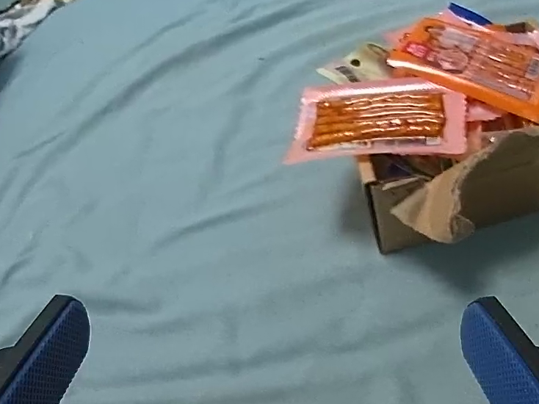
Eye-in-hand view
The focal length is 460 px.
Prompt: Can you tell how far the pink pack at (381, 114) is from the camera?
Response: 28.3 cm

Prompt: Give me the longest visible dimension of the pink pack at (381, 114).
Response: 11.1 cm

